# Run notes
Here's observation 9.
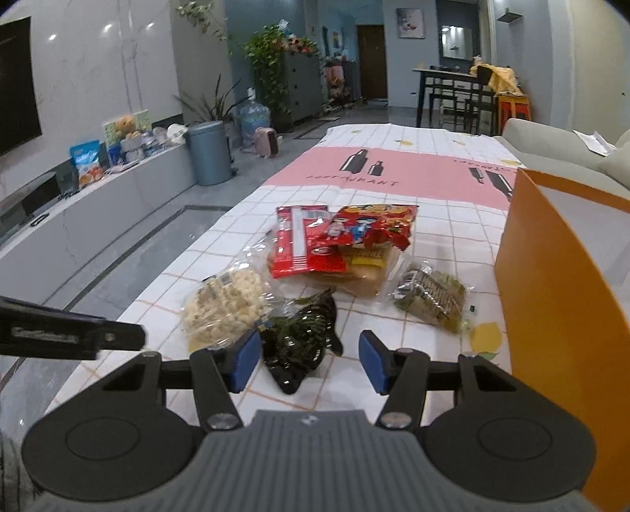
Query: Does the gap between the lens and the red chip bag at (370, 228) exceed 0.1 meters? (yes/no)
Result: Yes
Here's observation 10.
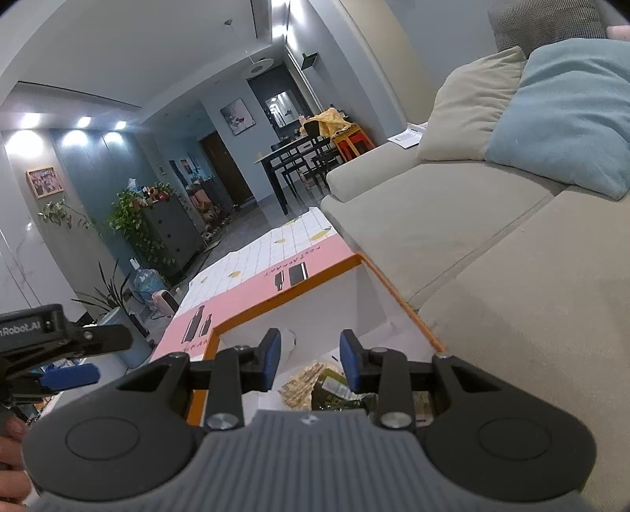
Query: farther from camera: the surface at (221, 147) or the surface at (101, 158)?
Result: surface at (221, 147)
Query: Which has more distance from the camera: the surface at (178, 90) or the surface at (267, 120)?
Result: surface at (267, 120)
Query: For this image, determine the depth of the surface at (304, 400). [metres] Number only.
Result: 0.304
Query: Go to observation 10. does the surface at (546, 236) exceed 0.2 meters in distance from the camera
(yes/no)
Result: Yes
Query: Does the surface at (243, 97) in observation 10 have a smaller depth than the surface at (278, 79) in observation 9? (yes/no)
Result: No
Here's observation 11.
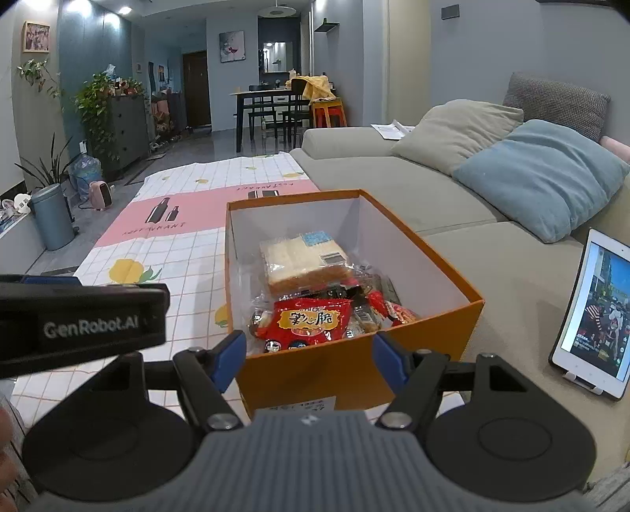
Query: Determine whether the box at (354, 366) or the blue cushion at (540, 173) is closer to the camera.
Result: box
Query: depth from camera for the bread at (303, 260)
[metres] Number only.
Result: 0.379
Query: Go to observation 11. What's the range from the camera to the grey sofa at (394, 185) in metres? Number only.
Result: 0.827
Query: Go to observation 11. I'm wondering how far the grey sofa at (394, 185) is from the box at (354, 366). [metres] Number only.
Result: 0.722
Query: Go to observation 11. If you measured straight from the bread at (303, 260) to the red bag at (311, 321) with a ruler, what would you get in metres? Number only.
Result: 0.103
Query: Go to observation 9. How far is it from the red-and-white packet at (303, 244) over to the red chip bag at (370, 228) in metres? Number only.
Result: 0.061
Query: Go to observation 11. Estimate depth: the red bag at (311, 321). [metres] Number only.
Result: 0.300
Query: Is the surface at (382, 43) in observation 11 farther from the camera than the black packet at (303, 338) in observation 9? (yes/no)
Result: Yes
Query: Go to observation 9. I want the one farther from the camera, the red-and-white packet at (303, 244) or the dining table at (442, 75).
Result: dining table
